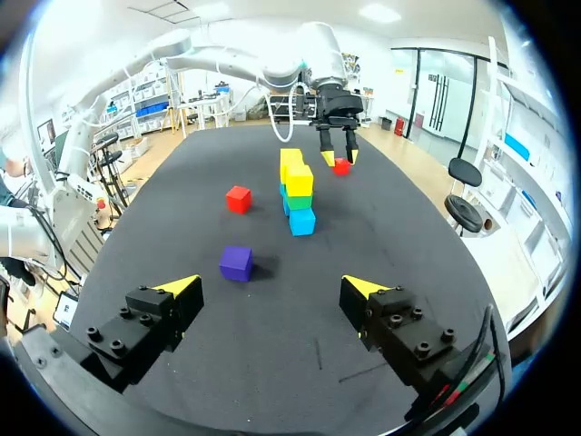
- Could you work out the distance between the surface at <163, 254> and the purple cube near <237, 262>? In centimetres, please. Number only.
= 12.4
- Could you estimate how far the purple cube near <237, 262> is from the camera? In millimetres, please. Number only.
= 200
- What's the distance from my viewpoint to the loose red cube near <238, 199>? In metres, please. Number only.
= 0.288
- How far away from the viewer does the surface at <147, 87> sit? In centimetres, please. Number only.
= 290.4
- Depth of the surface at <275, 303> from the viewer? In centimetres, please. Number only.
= 19.2
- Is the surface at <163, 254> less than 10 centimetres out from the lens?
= no
